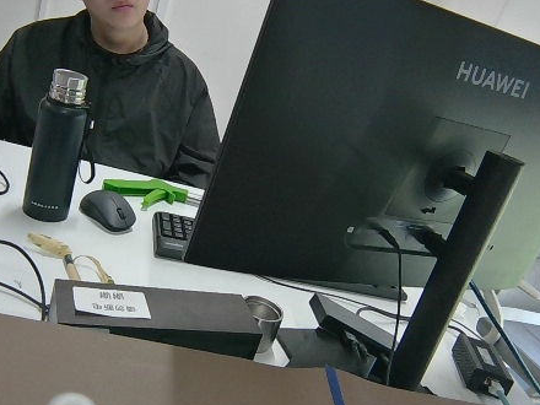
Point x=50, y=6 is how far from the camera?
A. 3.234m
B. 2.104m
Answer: B.
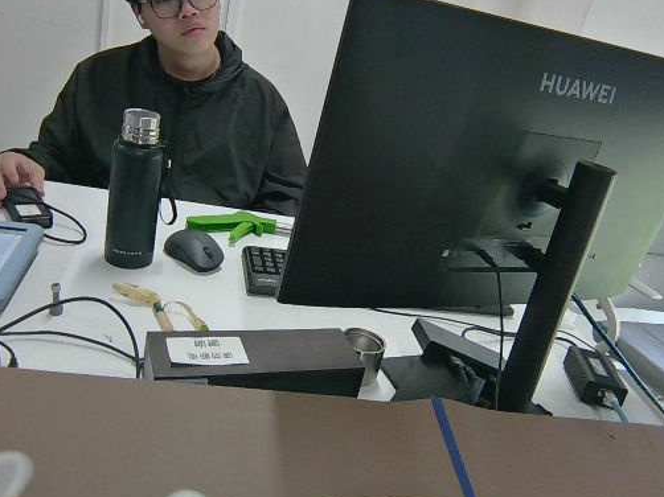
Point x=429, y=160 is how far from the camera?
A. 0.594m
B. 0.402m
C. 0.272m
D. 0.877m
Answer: A.
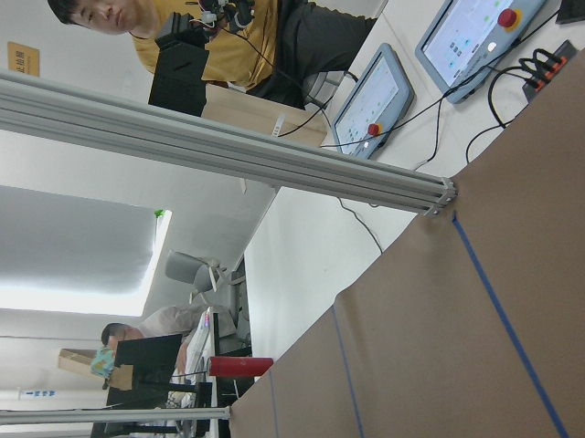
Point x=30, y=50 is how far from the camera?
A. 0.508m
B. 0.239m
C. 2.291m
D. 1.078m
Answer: C.
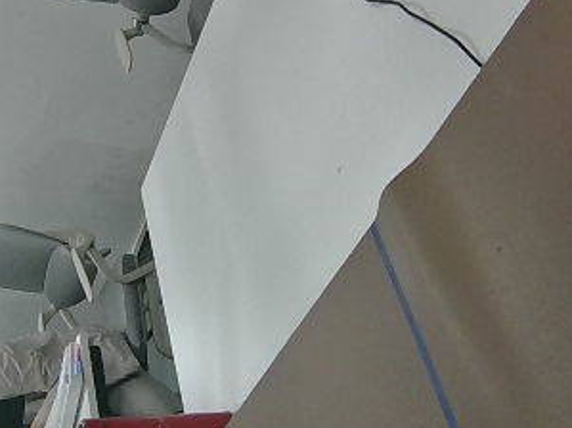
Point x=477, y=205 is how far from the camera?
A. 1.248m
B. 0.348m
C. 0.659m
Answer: C.
